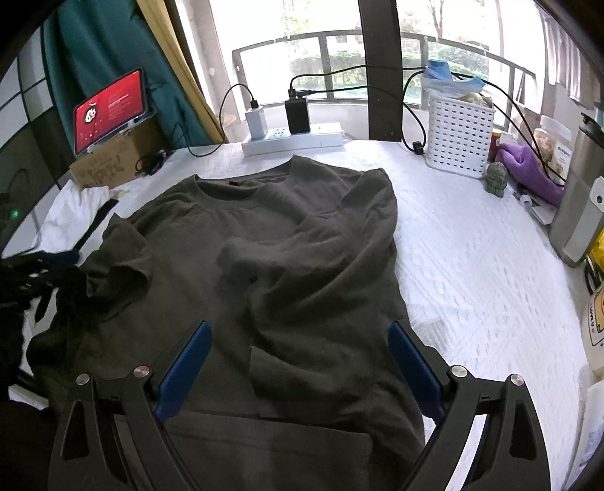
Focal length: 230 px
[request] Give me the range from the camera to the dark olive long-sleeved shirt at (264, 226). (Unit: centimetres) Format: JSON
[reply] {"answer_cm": 24.6}
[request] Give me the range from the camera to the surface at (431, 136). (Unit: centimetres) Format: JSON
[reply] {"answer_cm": 26.1}
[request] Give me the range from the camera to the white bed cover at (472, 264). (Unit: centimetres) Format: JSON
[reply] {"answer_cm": 17.0}
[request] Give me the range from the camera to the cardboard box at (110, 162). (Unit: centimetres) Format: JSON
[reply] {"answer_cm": 40.6}
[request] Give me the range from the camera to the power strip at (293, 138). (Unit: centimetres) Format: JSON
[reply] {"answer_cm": 37.4}
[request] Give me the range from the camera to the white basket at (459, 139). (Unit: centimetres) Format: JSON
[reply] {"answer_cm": 23.3}
